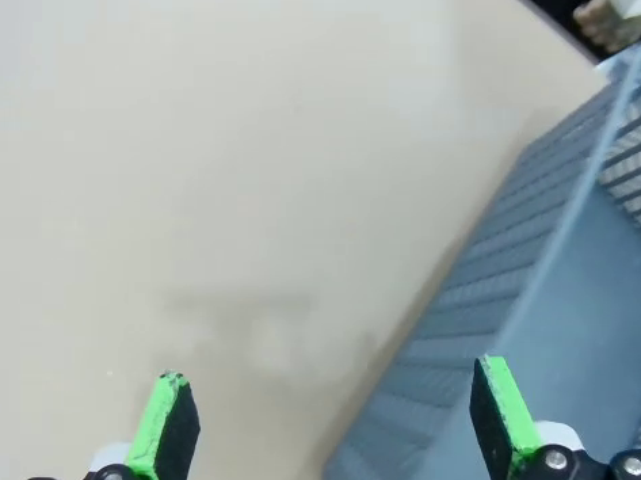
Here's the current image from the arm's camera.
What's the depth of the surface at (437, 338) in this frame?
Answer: Around 9.2 in.
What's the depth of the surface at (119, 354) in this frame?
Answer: Around 10.1 in.
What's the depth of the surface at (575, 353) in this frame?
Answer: Around 12.0 in.
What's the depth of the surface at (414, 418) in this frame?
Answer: Around 7.6 in.
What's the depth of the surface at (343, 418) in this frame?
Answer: Around 10.7 in.
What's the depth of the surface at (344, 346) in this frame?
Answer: Around 11.0 in.
